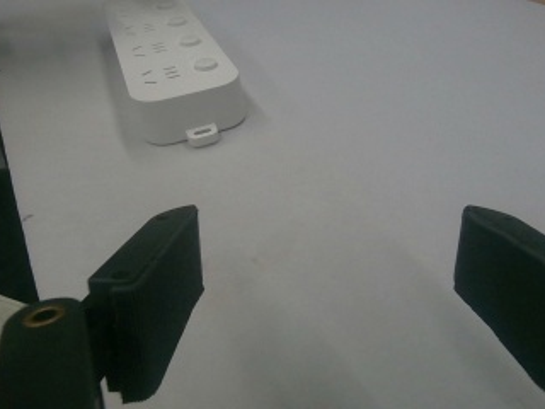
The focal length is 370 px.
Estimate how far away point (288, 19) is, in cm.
37.2
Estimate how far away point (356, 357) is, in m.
0.14
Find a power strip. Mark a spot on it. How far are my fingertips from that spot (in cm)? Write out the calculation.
Where the fingertips would meet: at (316, 225), depth ~ 11.2 cm
Power strip: at (181, 77), depth ~ 22.7 cm
Forward = object depth - fingertip depth = 22.7 - 11.2 = 11.5 cm
Right of the fingertips ~ -7.4 cm
Down from the fingertips ~ -8.4 cm
Straight-line distance = sqrt(forward**2 + right**2 + down**2) = sqrt(11.5**2 + (-7.4)**2 + (-8.4)**2) = 16.0 cm
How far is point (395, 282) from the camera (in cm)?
16.0
